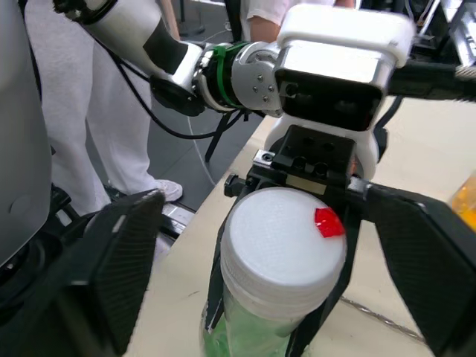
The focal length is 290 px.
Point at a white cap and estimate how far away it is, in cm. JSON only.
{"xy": [281, 268], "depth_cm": 8.1}
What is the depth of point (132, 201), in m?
0.084
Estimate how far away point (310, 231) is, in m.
0.090
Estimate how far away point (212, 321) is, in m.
0.118
